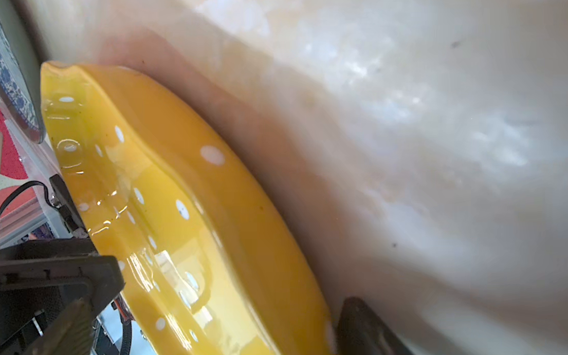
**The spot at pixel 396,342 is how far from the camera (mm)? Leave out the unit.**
86

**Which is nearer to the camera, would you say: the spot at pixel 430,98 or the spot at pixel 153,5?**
spot at pixel 430,98

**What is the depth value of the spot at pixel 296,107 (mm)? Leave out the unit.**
85

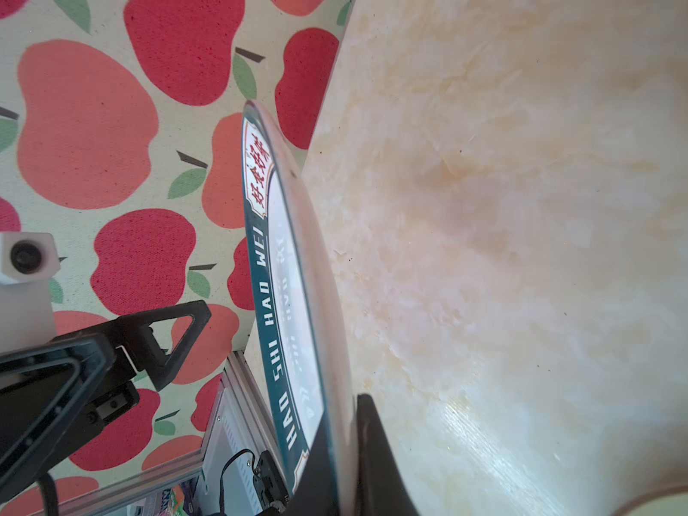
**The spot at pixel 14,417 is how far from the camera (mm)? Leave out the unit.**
145

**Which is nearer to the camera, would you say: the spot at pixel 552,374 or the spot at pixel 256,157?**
spot at pixel 256,157

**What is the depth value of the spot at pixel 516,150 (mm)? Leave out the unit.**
243

